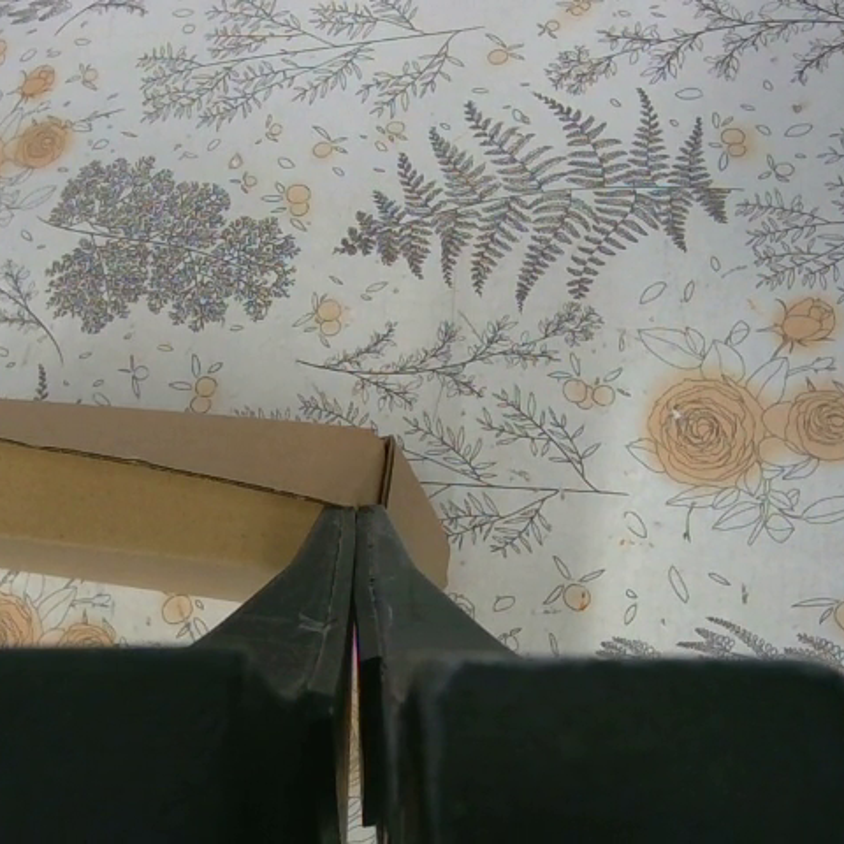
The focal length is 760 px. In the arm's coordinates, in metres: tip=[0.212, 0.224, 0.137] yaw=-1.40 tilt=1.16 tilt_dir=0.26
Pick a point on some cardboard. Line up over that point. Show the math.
Cardboard: pixel (153, 500)
Going straight down, the gripper lands at: (436, 582)
Gap right in the picture ≈ -0.046 m
Gap up in the picture ≈ 0.007 m
Picture right, in the arm's axes = (cos(yaw), sin(yaw)) = (cos(-1.40), sin(-1.40)) = (0.170, -0.985)
Picture up, in the arm's axes = (-sin(yaw), cos(yaw)) = (0.985, 0.170)
Move = gap right × picture right + gap up × picture up = -0.046 × (0.170, -0.985) + 0.007 × (0.985, 0.170) = (-0.001, 0.046) m
Goal = tip + move = (0.212, 0.224) + (-0.001, 0.046) = (0.211, 0.270) m
Distance to move = √((-0.001)² + 0.046²) = 0.046 m
Already lined up (within 0.02 m)? 0.046 ≥ 0.02, so no
